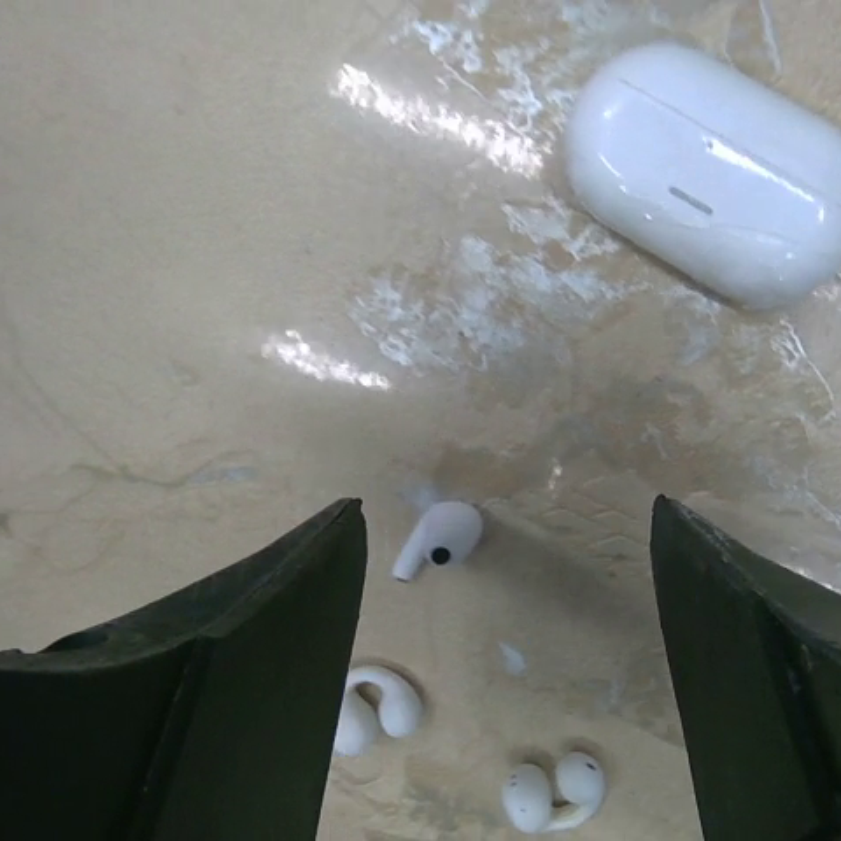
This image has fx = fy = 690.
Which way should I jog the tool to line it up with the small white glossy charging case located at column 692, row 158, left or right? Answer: Right
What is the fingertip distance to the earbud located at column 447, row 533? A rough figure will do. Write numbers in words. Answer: Forty-four millimetres
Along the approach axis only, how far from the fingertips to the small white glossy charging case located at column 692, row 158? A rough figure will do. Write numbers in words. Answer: Forty-nine millimetres
